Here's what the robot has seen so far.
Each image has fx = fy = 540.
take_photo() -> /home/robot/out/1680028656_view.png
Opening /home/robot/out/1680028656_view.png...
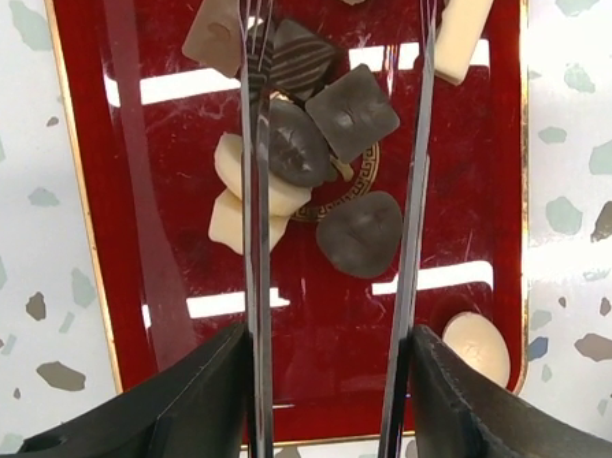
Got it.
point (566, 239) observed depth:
22.0 centimetres.
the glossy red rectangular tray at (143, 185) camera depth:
22.3 centimetres.
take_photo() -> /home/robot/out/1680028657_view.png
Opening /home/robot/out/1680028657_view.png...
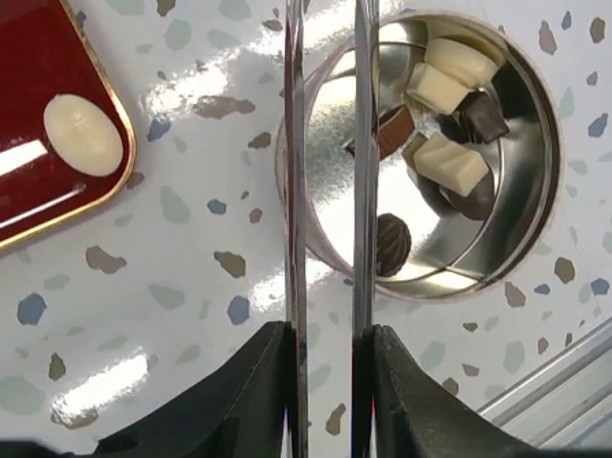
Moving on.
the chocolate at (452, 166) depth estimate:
27.2 centimetres.
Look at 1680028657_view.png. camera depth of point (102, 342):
28.0 centimetres.
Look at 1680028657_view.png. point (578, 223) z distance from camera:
33.5 centimetres.
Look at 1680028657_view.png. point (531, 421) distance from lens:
33.7 centimetres.
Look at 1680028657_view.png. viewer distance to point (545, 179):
26.8 centimetres.
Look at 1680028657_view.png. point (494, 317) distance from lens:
32.7 centimetres.
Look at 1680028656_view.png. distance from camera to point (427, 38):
19.6 centimetres.
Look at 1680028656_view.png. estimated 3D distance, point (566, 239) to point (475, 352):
6.3 centimetres.
